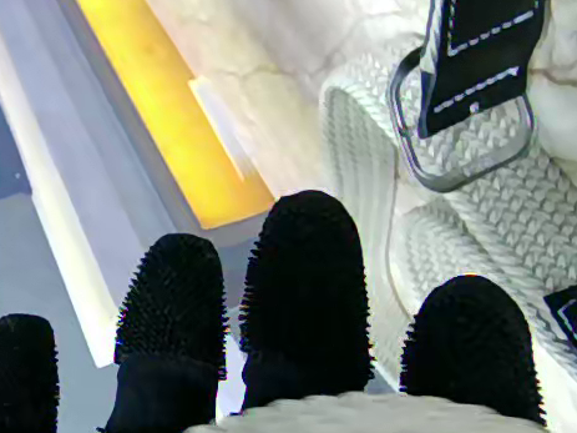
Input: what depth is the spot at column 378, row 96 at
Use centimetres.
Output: 25.4 cm
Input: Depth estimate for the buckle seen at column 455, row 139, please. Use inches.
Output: 8.9 in
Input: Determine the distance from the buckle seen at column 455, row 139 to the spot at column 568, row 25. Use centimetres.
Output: 3.9 cm
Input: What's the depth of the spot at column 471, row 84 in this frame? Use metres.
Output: 0.216 m
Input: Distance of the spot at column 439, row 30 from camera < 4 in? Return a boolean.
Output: False
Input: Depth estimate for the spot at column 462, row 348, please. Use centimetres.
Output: 10.9 cm
